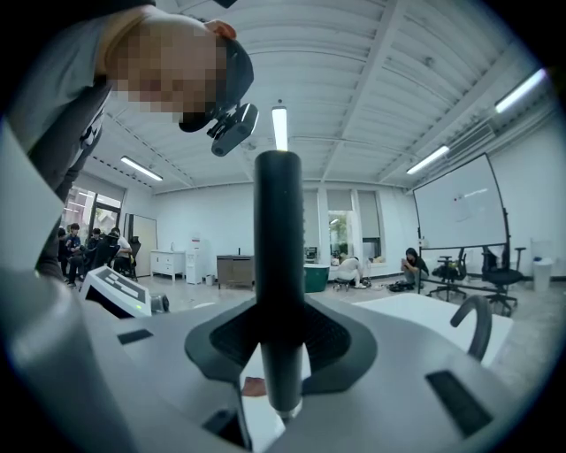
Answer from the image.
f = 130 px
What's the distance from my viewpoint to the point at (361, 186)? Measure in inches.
about 133.4 in

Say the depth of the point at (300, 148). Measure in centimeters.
about 239.7 cm

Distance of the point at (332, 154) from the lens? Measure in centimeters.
about 237.4 cm

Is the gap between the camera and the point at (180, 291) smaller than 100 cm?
nope

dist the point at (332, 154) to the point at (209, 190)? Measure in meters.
about 3.256 m

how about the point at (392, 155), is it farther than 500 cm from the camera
nope

